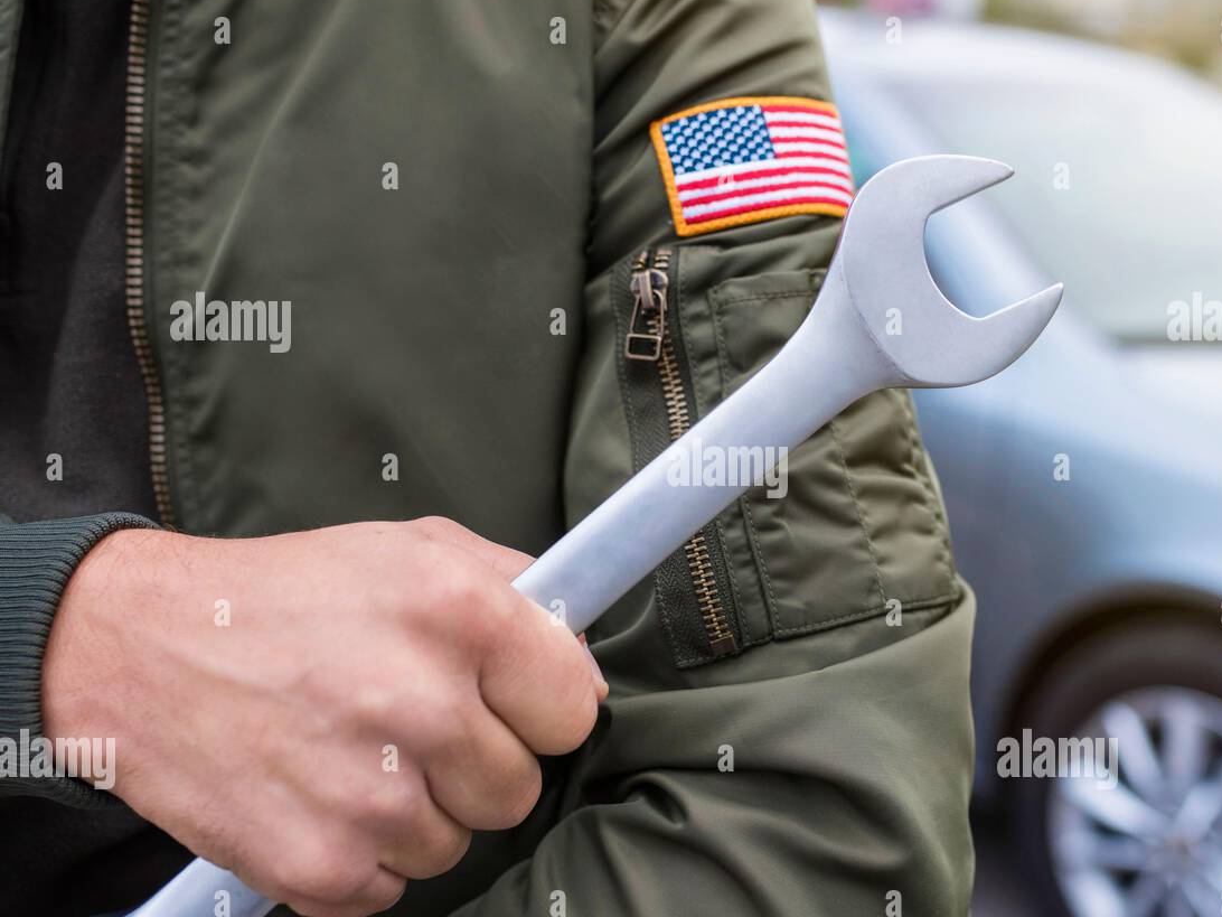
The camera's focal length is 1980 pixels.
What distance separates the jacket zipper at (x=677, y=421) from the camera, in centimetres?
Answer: about 55.4 centimetres
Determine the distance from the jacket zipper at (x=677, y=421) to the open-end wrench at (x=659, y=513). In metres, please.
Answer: about 0.040 metres
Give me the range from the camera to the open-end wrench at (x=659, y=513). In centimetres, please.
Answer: about 52.4 centimetres
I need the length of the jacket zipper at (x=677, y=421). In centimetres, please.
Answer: about 11.5 centimetres
